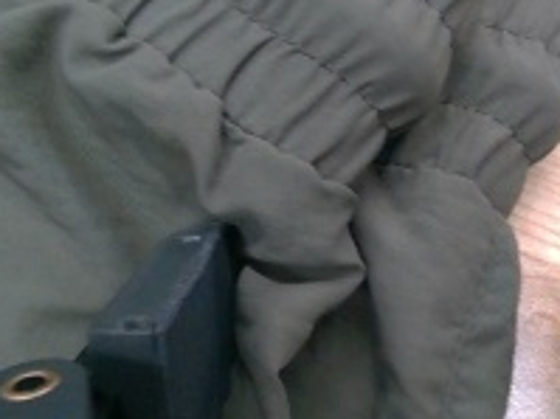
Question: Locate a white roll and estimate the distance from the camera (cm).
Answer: I don't see any white roll in this image.

Question: Measure how far the trousers seen at (43, 102) and the spot at pixel (409, 262) are from each other. Use a full sentence.
Answer: Measured point to point, the trousers seen at (43, 102) and the spot at pixel (409, 262) are 6.9 centimetres apart.

